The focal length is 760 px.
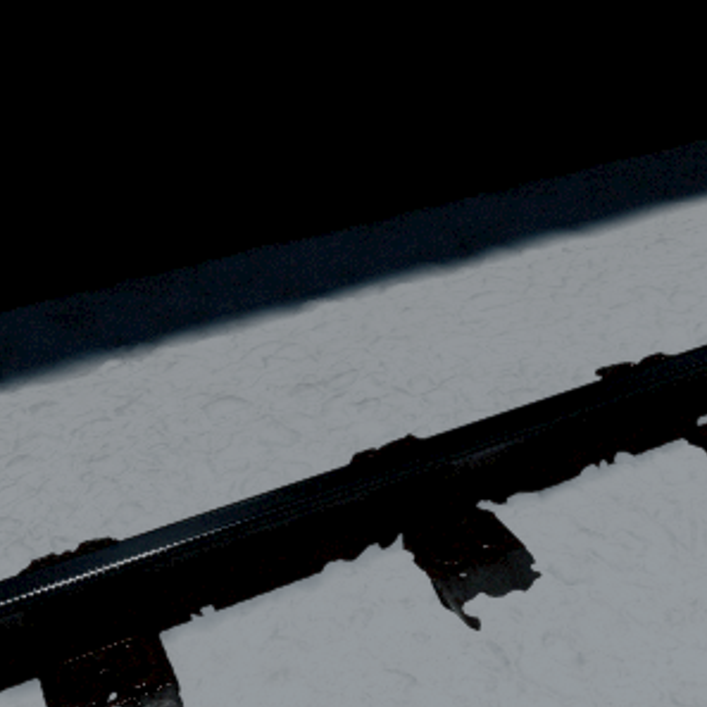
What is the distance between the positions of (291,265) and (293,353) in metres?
0.75

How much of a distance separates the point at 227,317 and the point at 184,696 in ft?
5.46

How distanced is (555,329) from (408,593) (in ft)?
4.04

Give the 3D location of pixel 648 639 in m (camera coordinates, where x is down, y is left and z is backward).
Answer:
(0.60, -0.60, -1.61)

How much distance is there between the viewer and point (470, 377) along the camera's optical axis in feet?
7.76

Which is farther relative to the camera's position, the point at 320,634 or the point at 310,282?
the point at 310,282

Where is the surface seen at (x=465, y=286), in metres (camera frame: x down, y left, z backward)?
(-0.23, -0.39, -2.99)

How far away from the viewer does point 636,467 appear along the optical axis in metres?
2.03

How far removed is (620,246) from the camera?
3287mm

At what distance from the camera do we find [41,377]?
2503 mm

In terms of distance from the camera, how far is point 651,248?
127 inches

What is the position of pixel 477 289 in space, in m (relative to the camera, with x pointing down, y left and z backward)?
(-0.22, -0.43, -2.96)

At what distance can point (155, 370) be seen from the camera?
2.49m

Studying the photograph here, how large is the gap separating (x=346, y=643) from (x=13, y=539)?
842mm

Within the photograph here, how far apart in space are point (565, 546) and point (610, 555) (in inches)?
3.8

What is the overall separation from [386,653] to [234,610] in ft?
1.10

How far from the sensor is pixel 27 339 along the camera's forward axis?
269 centimetres

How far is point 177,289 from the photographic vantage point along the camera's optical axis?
303cm

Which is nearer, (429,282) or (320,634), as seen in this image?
(320,634)

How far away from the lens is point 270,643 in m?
1.51
